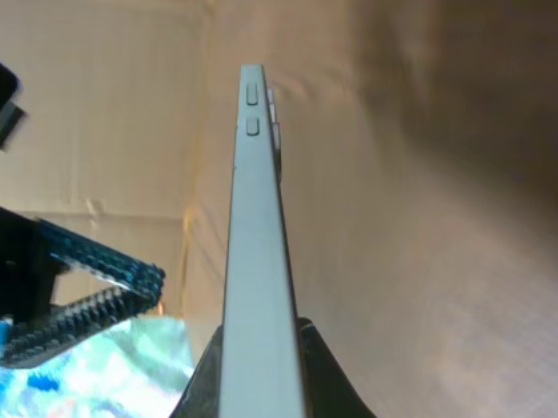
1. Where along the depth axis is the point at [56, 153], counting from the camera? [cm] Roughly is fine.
73
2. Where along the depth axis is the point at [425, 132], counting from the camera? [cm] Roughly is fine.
19
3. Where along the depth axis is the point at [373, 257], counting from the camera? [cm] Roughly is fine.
23
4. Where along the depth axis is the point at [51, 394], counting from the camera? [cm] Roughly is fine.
87
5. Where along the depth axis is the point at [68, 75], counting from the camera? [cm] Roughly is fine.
70
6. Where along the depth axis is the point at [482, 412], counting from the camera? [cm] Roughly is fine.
16
